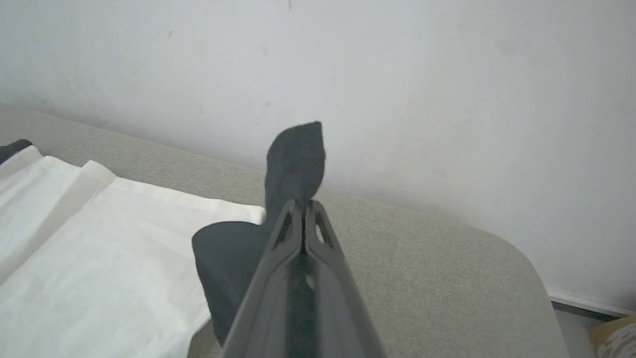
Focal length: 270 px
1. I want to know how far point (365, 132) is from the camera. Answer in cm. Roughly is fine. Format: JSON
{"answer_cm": 44}
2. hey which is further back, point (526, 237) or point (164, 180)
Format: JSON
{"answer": "point (526, 237)"}
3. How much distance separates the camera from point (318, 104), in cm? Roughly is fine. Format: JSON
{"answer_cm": 42}
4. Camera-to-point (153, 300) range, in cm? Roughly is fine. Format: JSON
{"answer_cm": 24}
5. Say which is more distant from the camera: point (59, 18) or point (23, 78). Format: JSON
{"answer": "point (23, 78)"}
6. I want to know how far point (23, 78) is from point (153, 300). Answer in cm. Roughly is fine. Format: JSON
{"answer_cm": 63}
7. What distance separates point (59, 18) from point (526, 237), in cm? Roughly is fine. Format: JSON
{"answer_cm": 91}
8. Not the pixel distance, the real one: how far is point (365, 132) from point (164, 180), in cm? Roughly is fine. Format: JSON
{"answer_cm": 31}
